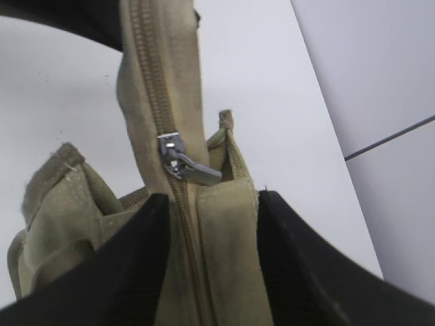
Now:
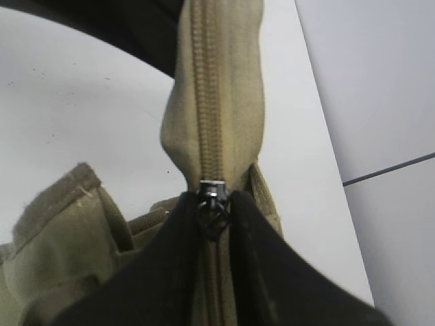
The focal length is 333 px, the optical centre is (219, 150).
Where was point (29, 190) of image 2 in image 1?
hidden
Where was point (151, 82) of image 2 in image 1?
hidden
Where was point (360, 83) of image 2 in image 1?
[354, 57]
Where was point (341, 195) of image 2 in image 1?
[344, 169]
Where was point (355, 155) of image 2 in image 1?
[356, 129]
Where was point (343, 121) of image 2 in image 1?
[341, 97]
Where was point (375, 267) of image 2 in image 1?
[384, 236]
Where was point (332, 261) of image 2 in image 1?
[338, 231]
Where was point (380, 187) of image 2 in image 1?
[382, 156]
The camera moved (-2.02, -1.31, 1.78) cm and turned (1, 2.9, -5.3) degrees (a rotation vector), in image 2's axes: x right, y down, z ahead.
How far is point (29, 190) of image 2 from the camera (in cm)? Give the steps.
Match in image 1: hidden, so can't triangulate
Depth by eye: about 28.4 cm
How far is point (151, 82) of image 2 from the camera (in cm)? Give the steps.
Match in image 1: hidden, so can't triangulate
Depth by eye: about 37.1 cm
